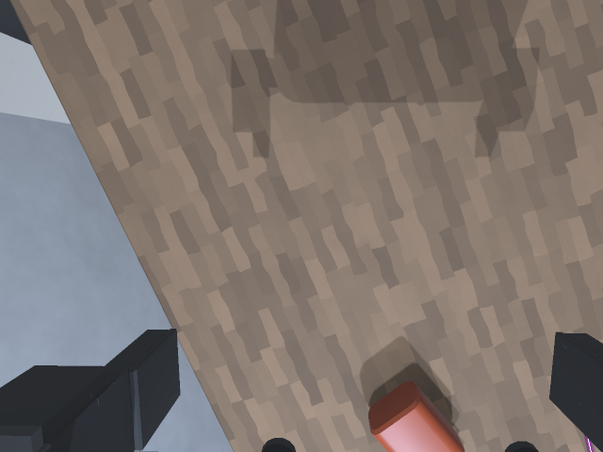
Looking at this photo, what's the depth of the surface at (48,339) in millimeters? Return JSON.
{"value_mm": 403}
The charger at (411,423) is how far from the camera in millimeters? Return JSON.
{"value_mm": 206}
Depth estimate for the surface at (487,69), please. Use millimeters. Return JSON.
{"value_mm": 196}
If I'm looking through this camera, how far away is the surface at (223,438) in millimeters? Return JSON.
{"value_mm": 644}
